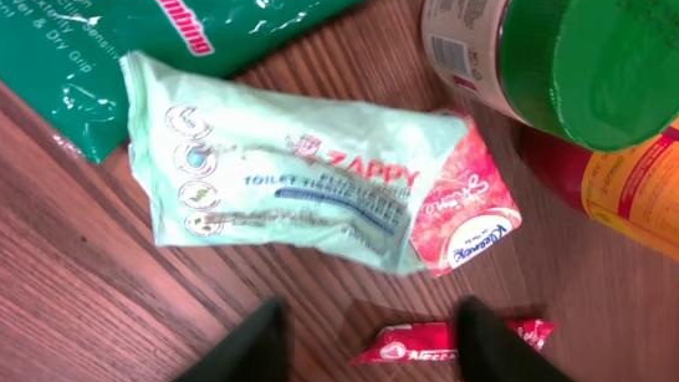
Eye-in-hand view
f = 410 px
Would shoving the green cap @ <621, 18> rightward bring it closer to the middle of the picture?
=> No.
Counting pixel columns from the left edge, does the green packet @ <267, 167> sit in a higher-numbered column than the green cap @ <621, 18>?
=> No.
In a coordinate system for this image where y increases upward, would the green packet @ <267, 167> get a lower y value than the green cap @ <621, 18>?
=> Yes.
